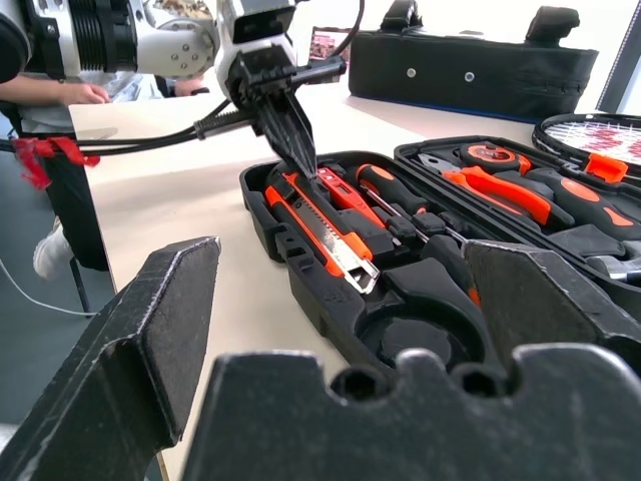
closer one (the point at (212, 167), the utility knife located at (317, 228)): The utility knife located at (317, 228)
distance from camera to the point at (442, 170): 35 centimetres
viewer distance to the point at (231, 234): 29 centimetres
